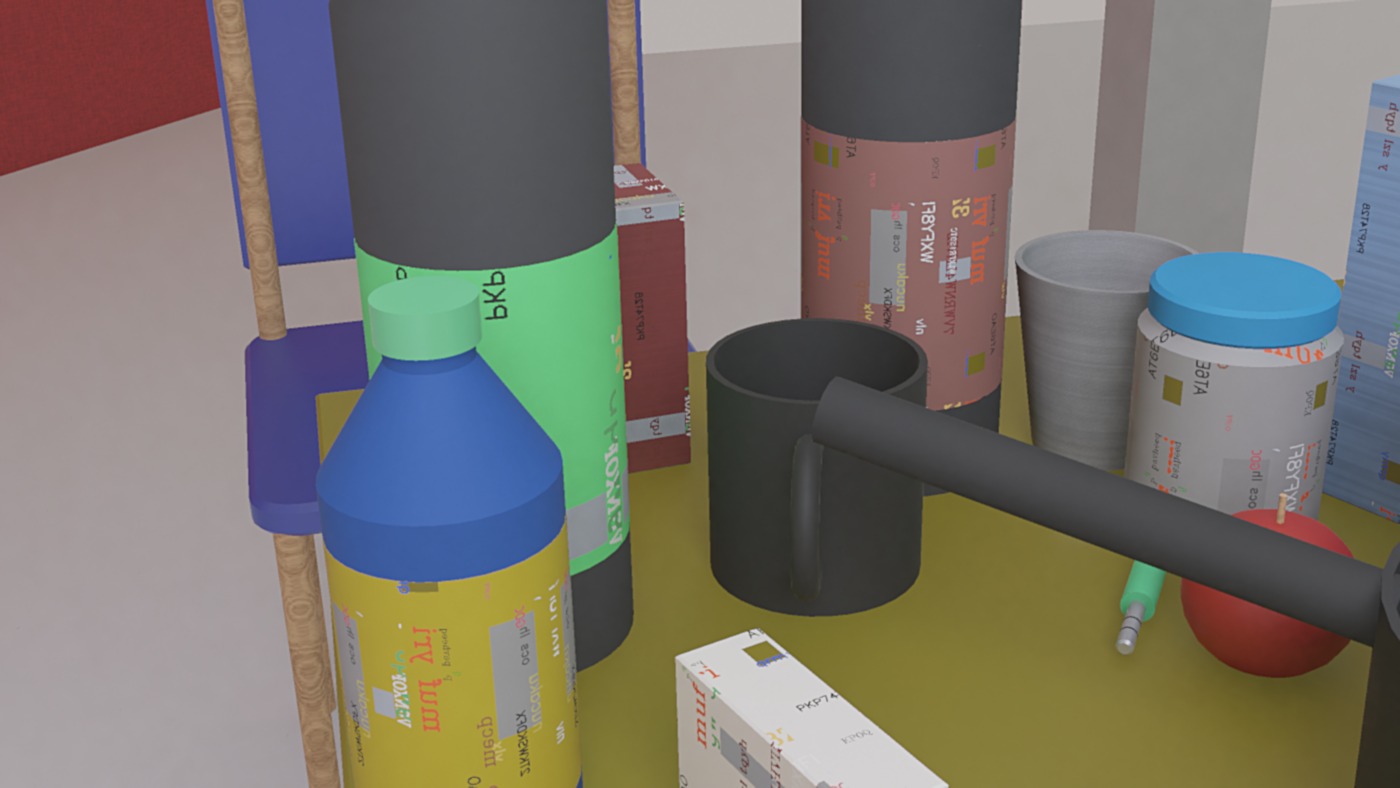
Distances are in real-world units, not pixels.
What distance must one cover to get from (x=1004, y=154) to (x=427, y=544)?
0.33 meters

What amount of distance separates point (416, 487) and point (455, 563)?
23 mm

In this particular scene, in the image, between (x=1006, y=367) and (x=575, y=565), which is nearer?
(x=575, y=565)

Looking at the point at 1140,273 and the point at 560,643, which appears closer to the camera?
the point at 560,643

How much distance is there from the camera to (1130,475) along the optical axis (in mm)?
682

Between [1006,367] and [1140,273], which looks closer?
[1140,273]

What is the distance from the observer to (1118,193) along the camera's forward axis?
2388mm

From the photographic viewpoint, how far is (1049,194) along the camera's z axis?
3629 mm

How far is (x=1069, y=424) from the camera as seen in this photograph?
0.73 meters

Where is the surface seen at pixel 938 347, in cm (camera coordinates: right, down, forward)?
(9.8, -1.9, 68.8)

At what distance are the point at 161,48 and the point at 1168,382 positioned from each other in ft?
13.28

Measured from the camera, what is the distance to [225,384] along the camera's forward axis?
9.127ft

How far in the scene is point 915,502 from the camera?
63.3 cm

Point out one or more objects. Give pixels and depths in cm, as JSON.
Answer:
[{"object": "jar", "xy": [1235, 382], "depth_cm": 62.9}, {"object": "plug", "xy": [1138, 603], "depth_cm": 61.4}]

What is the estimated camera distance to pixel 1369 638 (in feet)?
1.52

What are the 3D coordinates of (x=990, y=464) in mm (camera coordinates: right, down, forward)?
(86, 21, 495)

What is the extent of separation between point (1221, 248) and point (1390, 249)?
1813 mm

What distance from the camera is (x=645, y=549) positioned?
2.227ft
